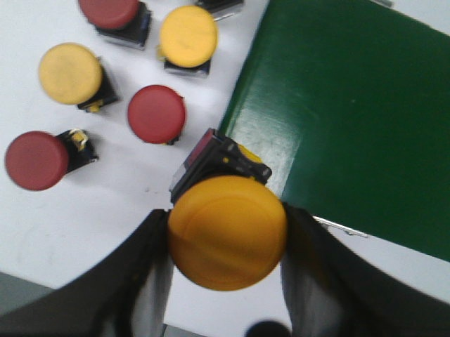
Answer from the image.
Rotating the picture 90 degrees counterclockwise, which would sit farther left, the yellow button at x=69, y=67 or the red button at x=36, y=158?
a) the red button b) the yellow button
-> b
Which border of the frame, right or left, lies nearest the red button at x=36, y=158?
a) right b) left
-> b
